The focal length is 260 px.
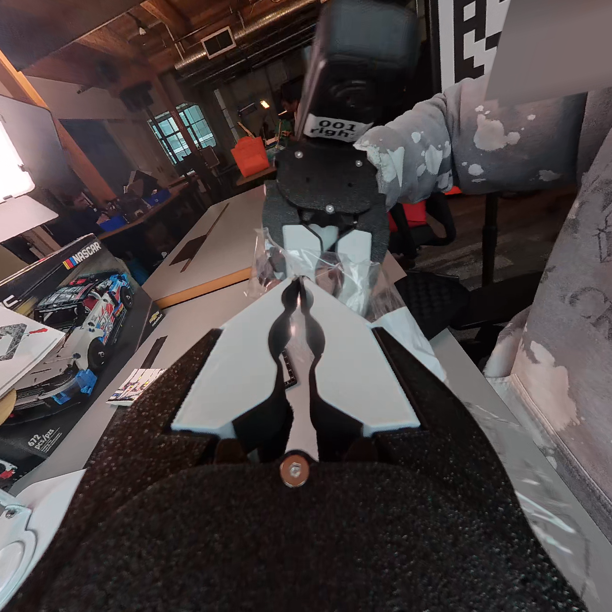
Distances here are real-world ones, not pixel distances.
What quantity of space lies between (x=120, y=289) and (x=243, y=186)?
249.9cm

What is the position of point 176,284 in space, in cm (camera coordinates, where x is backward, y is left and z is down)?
(-80.2, 40.6, -6.7)

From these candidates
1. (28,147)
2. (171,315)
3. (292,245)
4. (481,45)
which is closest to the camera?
(292,245)

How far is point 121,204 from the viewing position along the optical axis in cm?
280.9

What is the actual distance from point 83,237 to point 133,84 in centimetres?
598.7

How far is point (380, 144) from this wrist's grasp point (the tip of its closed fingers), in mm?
253

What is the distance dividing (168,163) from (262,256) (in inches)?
227.80

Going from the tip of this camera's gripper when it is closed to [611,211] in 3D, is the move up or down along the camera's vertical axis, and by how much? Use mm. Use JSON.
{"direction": "up", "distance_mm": 65}

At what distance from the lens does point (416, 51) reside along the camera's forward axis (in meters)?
0.106

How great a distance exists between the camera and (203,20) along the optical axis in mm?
4672

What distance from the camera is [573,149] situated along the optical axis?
0.268 m

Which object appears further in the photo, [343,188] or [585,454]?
[585,454]

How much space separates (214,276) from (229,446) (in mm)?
745

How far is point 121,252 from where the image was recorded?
2907 millimetres

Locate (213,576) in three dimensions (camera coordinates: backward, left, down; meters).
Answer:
(-0.039, 0.014, 0.041)

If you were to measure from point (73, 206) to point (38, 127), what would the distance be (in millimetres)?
3455

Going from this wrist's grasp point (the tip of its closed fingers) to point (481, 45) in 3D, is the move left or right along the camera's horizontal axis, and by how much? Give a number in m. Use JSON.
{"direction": "right", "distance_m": 0.334}

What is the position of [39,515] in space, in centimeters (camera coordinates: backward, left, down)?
(-36.7, 38.2, 30.0)

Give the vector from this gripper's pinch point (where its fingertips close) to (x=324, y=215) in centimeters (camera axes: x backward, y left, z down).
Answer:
(-2.7, -1.3, -4.9)

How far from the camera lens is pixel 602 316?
0.722 ft

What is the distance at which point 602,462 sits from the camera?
21.5 centimetres

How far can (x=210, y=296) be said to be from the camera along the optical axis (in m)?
0.734

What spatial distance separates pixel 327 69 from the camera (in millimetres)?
109

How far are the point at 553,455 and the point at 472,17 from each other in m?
0.719

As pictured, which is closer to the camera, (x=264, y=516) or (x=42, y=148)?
(x=264, y=516)

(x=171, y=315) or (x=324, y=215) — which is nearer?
(x=324, y=215)

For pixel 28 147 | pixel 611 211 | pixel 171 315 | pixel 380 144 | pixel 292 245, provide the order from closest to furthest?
pixel 292 245
pixel 611 211
pixel 380 144
pixel 28 147
pixel 171 315
